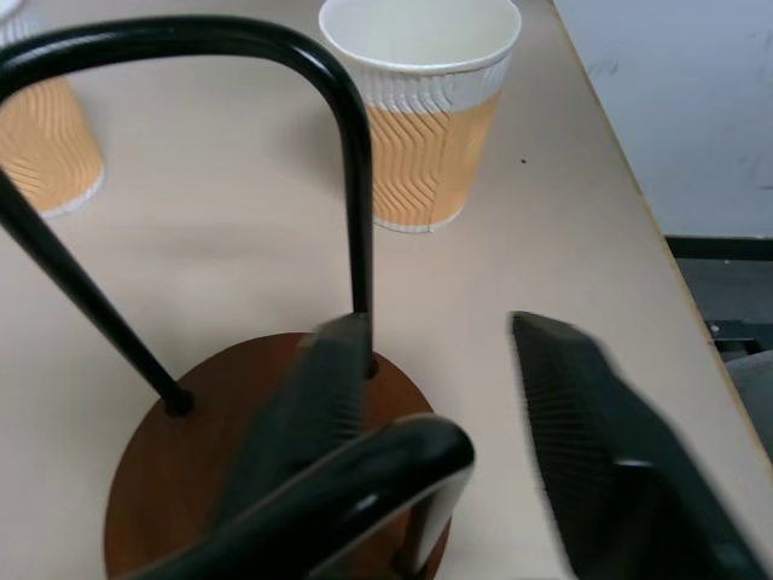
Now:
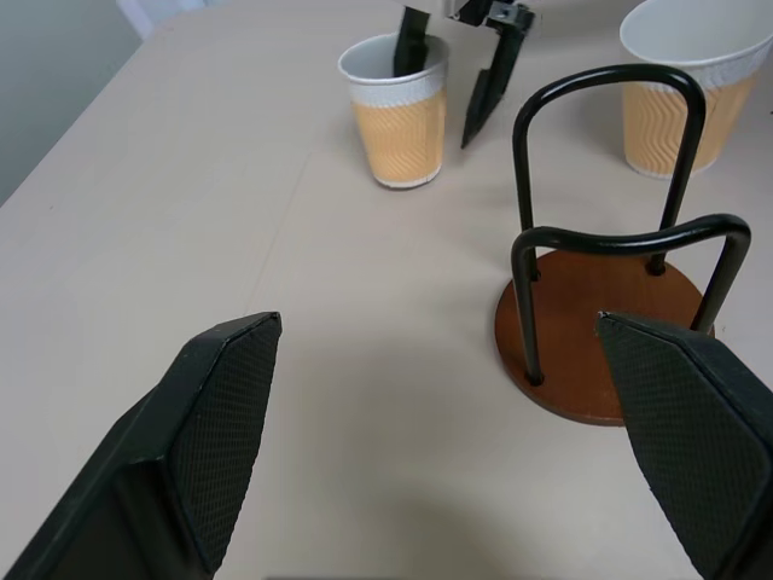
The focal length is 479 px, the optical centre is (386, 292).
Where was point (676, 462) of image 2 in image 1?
on the gripper
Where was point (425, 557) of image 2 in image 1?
out of view
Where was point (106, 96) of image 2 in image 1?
out of view
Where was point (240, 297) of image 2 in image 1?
out of view
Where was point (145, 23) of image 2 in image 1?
out of view
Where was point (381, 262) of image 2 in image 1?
out of view
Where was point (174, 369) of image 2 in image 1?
on the gripper
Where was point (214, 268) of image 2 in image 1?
out of view
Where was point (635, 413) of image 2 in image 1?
on the gripper
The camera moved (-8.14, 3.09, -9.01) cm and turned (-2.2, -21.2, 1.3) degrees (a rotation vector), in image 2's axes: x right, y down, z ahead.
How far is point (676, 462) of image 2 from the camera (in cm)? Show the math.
Match in image 1: it moves with the camera, so can't triangulate
Depth ≈ 7.5 cm
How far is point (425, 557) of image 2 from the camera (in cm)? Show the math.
Match in image 1: out of view, so can't triangulate
Depth ≈ 21.2 cm
